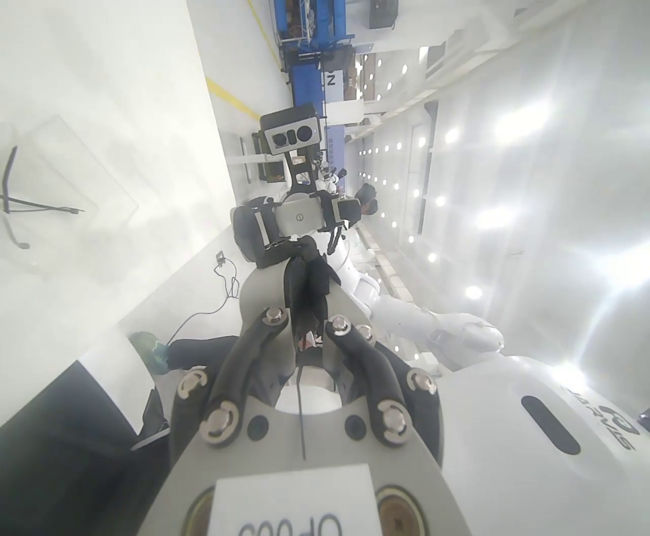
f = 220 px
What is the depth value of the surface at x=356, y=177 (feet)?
21.9 feet
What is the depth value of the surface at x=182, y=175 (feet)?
1.3 feet
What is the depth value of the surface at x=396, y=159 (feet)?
20.9 feet
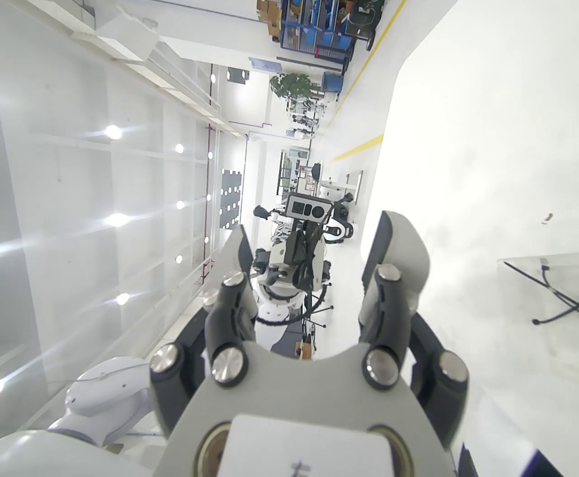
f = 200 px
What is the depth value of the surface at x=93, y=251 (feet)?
13.3 feet
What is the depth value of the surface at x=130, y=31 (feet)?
11.5 feet
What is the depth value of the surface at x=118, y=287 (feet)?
14.9 feet
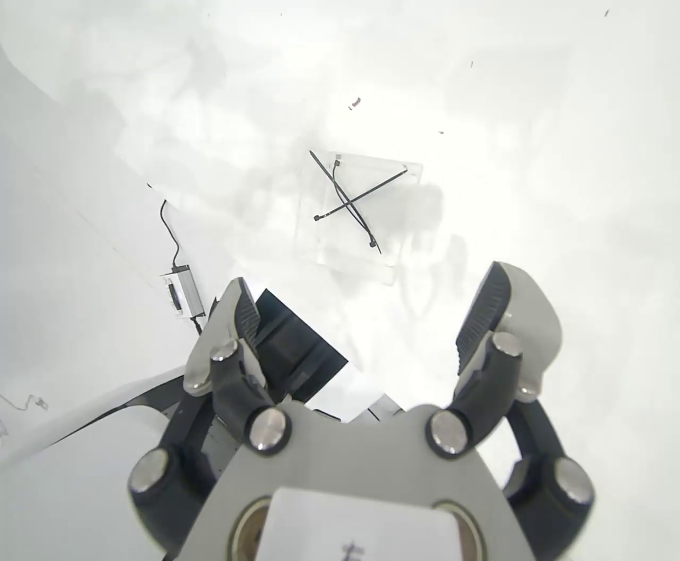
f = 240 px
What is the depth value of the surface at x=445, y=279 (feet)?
0.7 feet
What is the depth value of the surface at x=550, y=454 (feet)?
0.2 feet
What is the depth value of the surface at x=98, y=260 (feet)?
4.9 feet
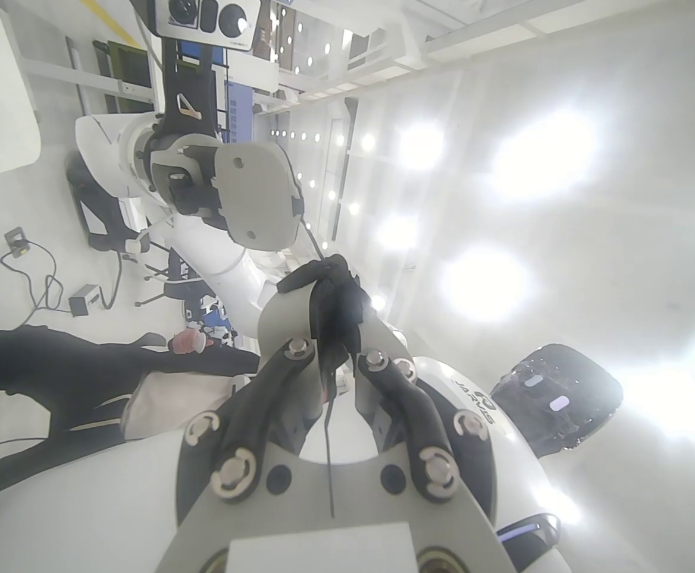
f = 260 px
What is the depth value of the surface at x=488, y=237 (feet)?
13.1 feet
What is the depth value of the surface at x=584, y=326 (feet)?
10.0 feet
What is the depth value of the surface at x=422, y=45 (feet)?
15.8 feet
